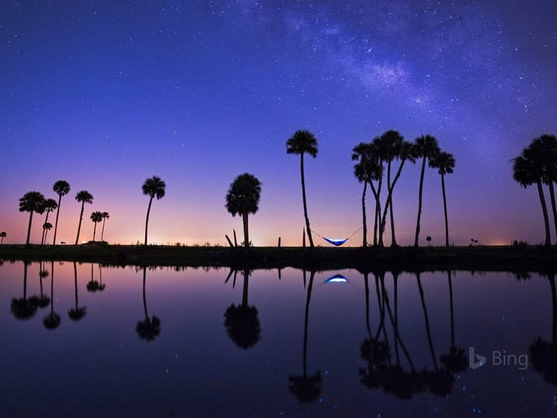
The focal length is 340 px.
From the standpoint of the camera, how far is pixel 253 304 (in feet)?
55.0

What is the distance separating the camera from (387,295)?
60.9 feet

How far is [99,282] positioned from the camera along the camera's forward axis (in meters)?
25.7

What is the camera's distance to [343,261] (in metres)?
43.3

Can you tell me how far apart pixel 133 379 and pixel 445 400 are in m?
6.31

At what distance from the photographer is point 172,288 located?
22.5 meters

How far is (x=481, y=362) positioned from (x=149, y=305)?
13.9 m

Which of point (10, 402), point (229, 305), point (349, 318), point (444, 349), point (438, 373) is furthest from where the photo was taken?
point (229, 305)

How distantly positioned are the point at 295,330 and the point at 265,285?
12.1m

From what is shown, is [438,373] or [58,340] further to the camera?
[58,340]

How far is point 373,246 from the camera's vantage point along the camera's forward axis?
45354mm

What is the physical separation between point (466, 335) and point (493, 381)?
3.80m

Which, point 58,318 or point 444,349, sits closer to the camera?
point 444,349

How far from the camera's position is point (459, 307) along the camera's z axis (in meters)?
15.3

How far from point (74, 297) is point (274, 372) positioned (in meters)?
15.7

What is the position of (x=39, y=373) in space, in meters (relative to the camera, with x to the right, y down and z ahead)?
(-5.39, 3.71, 7.73)

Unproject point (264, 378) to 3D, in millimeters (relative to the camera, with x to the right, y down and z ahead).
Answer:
(-298, 3705, 7501)

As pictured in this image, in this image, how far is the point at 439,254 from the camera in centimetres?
4075

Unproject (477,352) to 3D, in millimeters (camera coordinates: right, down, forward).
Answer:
(5305, 3825, 9130)

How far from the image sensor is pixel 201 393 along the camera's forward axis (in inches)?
263

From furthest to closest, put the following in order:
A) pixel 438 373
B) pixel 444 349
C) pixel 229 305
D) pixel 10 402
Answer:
pixel 229 305
pixel 444 349
pixel 438 373
pixel 10 402

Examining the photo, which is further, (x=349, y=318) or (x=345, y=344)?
(x=349, y=318)

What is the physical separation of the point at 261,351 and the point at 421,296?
11821 mm
